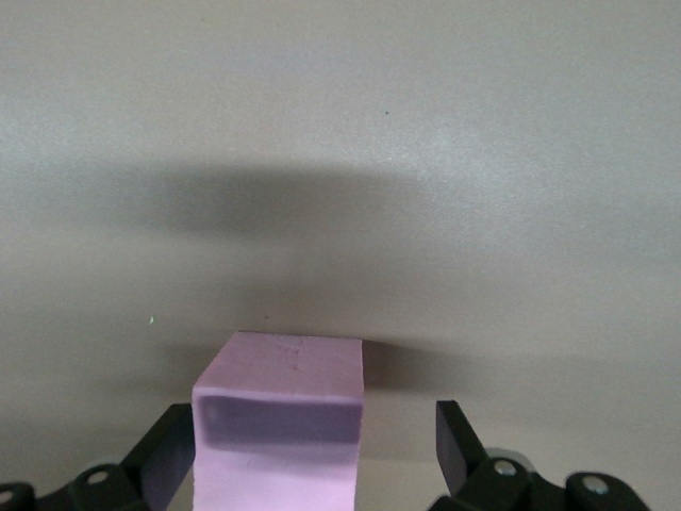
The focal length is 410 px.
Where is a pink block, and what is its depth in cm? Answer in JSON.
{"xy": [278, 401], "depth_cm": 14.8}
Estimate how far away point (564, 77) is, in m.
0.177
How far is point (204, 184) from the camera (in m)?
0.193
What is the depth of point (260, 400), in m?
0.148
